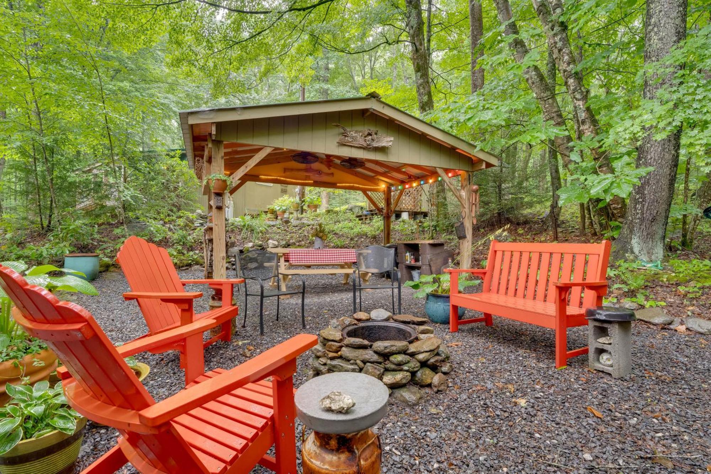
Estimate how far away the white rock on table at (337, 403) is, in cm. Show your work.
Endpoints: (321, 398), (354, 406)
True size ≈ 12.1 cm
Apparent size = √((354 - 321)² + (406 - 398)²) = 34 px
Focal length ≈ 310 px
Depth = focal length · true size / apparent size = 310 · 12.1 / 34 = 110.3 cm
